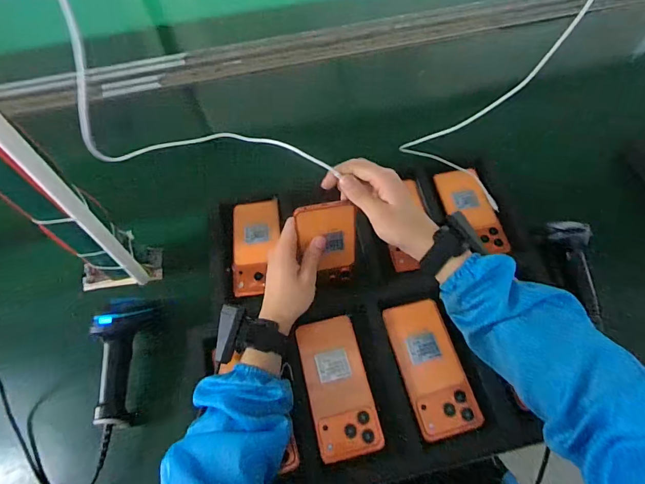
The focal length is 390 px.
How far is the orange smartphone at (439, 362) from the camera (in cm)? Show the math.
Edge pixels: (409, 303), (456, 435)
Real size parallel to the image plane: about 17.5 cm
Size in pixels = sqrt((456 - 409)^2 + (435 - 303)^2) = 140 px
Distance = focal length * real size / size in pixels = 390 * 17.5 / 140 = 48.8 cm
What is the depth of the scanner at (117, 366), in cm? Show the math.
Edge pixels: (131, 298), (97, 425)
Real size parallel to the image plane: about 17.5 cm
Size in pixels = sqrt((131 - 97)^2 + (425 - 298)^2) = 131 px
Distance = focal length * real size / size in pixels = 390 * 17.5 / 131 = 52.1 cm
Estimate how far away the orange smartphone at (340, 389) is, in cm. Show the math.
Edge pixels: (319, 321), (354, 457)
Real size parallel to the image plane: about 17.5 cm
Size in pixels = sqrt((354 - 319)^2 + (457 - 321)^2) = 140 px
Distance = focal length * real size / size in pixels = 390 * 17.5 / 140 = 48.8 cm
